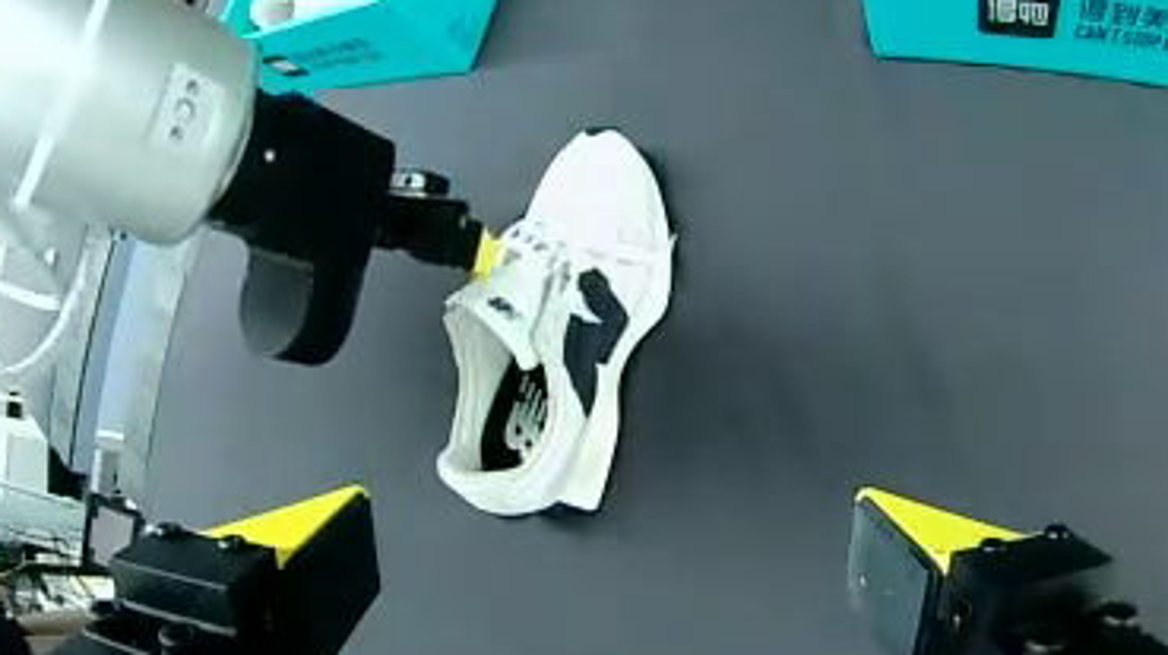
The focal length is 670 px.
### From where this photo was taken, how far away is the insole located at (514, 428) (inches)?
18 inches.

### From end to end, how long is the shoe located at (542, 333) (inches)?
11 inches.

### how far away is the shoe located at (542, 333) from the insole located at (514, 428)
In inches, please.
4 inches.

